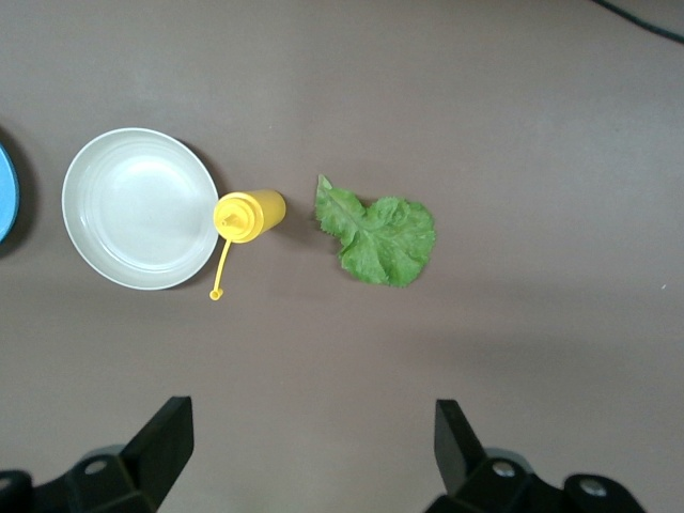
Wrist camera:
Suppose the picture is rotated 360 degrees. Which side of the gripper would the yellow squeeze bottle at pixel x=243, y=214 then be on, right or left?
left
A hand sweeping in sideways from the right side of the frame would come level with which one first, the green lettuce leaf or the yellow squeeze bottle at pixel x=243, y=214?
the green lettuce leaf
